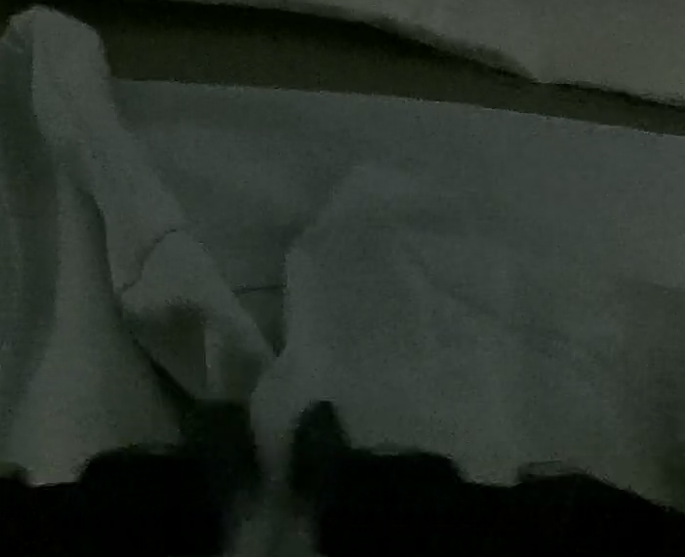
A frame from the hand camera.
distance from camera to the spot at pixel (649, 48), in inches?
11.4 inches

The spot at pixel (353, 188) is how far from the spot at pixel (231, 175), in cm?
3.8 centimetres

